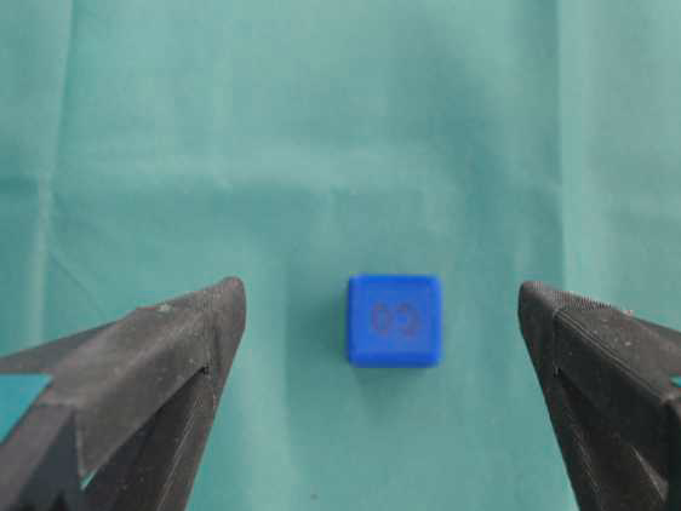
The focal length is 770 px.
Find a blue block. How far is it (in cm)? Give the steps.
Position in the image: (394, 321)
Edge pixels: (347, 321), (441, 321)
Size in the image = 441 - 347 = 94 px
Physical size: about 3.9 cm
Depth = focal length * physical size / size in the image = 770 * 3.9 / 94 = 31.9 cm
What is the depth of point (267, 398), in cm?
34.9
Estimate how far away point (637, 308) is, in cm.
36.5
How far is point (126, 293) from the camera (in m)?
0.354
